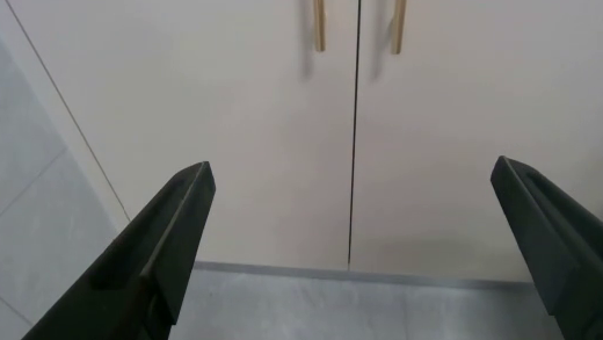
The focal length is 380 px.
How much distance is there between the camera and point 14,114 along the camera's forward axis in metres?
0.507

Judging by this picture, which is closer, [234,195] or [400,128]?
[400,128]

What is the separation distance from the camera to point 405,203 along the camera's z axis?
60.3 centimetres

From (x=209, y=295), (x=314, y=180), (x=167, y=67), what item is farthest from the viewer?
(x=209, y=295)

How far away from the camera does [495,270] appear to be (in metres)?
0.698

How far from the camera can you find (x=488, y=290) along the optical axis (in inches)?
32.51

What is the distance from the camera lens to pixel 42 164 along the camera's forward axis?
553 millimetres

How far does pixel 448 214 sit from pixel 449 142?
153 mm

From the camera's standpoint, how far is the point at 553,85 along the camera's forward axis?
0.434 meters

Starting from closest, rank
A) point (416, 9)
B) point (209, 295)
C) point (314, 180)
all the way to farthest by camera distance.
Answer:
point (416, 9) → point (314, 180) → point (209, 295)

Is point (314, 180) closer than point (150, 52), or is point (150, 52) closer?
point (150, 52)

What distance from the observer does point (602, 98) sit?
1.428ft

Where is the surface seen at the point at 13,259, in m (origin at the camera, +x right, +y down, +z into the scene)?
(-0.377, 0.118, 0.509)

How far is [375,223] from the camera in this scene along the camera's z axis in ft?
2.111

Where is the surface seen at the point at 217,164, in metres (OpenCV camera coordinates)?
(-0.127, -0.008, 0.586)

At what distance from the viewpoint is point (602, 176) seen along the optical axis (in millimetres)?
514

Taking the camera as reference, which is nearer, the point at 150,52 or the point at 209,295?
the point at 150,52

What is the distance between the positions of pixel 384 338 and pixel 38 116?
72.3 cm

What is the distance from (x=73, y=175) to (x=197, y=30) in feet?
1.099

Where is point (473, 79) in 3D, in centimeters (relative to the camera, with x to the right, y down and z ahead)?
(20.8, -10.9, 44.3)

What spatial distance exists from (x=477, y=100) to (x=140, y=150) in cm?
47.9

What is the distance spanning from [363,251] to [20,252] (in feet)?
1.738

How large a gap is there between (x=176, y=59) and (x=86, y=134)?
20.5cm
